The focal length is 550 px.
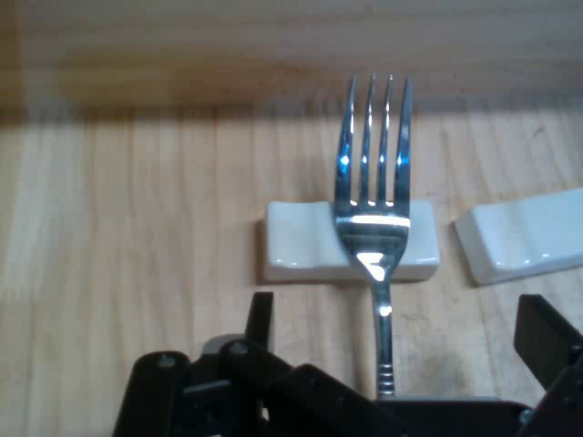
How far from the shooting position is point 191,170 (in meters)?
0.27

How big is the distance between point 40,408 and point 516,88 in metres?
0.27

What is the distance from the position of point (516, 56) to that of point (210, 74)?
14.5cm

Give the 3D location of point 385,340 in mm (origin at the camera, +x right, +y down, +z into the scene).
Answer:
(37, 49, 217)

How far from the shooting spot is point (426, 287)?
0.811 feet

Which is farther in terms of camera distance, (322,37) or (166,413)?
(322,37)

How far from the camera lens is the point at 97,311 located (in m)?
0.23

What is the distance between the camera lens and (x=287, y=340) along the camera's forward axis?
0.23m

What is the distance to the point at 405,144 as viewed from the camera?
24.1 cm

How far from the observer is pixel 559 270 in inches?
10.04

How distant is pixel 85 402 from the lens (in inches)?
8.56

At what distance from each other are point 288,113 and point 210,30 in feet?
0.21

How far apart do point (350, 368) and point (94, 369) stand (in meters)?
0.10

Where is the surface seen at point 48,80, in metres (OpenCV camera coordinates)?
(-0.110, -0.062, 0.252)

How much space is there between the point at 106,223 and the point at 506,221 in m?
0.18

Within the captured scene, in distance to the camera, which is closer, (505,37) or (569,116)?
(505,37)

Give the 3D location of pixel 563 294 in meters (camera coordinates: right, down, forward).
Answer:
(0.122, 0.035, 0.251)

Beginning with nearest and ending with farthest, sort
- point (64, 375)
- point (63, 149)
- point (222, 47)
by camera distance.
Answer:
point (64, 375) < point (222, 47) < point (63, 149)

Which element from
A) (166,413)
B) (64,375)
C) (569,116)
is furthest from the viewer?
(569,116)

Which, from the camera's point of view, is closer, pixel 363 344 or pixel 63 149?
pixel 363 344

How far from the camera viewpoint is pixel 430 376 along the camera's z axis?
23.0cm

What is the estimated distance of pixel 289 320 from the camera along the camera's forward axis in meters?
0.24
